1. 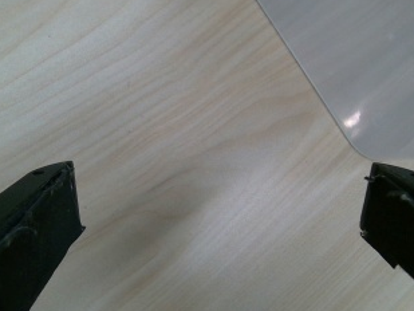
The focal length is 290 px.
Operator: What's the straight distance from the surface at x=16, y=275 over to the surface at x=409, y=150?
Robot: That's roughly 9in.
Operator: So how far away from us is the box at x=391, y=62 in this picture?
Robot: Roughly 8in from the viewpoint.
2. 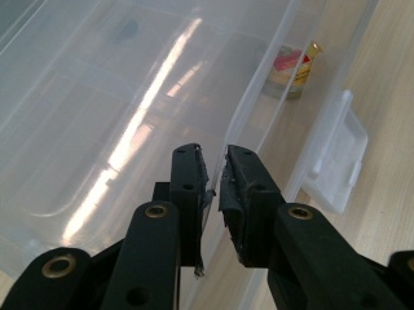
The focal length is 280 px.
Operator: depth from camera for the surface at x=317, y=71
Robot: Estimated at 12in.
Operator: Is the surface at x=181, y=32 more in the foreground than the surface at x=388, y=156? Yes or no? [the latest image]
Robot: no
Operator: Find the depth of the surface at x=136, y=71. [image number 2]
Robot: 12in or so.
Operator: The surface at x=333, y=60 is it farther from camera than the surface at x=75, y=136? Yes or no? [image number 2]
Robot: yes
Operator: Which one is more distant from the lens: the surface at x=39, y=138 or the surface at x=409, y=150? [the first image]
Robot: The surface at x=409, y=150 is further.
